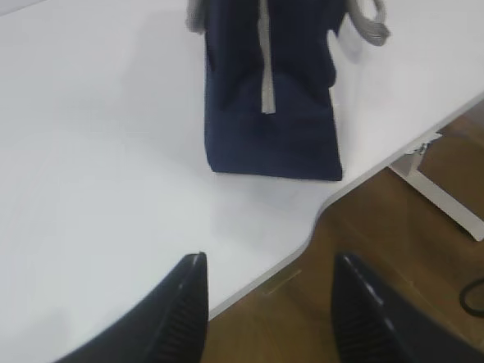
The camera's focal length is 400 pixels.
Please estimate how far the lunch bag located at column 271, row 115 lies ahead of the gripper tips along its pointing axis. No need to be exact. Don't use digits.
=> Twenty-four centimetres
